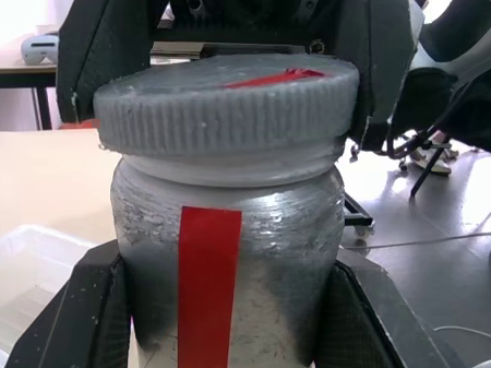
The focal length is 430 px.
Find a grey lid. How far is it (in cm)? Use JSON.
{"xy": [199, 108], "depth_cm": 6.1}
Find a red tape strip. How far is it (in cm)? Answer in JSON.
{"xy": [211, 232], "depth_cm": 6.9}
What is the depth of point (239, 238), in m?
0.069
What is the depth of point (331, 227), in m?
0.075
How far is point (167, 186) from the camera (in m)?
0.070
